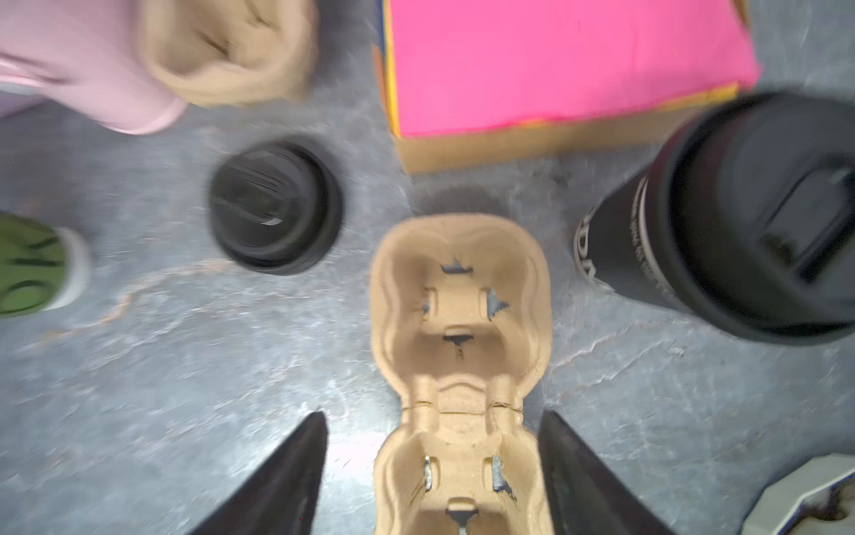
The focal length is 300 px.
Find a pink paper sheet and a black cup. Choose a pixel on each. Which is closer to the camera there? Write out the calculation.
Pink paper sheet: pixel (497, 63), depth ≈ 18.1 cm
Black cup: pixel (722, 238), depth ≈ 10.0 cm
Depths: 10.0 < 18.1
Answer: black cup
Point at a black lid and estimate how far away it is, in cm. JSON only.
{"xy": [274, 201], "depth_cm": 19.8}
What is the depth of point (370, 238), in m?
0.23
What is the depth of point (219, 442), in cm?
22.0
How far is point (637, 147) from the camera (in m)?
0.22
